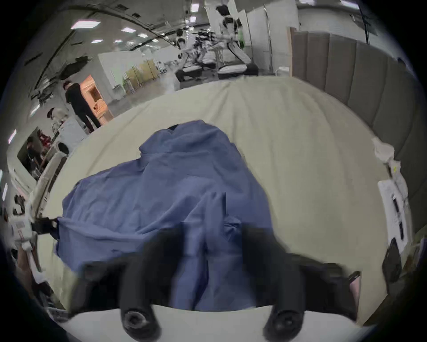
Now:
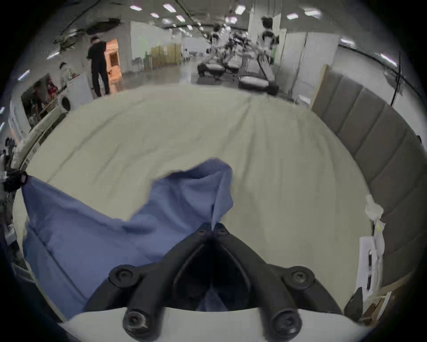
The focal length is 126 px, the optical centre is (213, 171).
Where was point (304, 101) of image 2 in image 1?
[284, 70]
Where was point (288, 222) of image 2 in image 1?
[289, 181]
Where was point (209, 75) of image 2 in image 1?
[189, 78]
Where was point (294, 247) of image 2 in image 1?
[303, 205]
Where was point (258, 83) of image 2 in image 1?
[237, 69]
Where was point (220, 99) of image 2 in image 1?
[200, 94]
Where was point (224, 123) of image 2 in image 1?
[207, 113]
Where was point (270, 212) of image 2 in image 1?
[267, 175]
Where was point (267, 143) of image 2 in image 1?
[251, 116]
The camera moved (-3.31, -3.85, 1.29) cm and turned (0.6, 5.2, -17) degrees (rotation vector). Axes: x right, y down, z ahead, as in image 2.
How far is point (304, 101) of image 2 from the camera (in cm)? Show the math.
In image 1: (284, 70)
Lens distortion: too large to triangulate
Depth ~ 96.0 cm
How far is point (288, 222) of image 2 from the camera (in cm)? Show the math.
In image 1: (289, 181)
Lens distortion: too large to triangulate
Depth ~ 18.9 cm
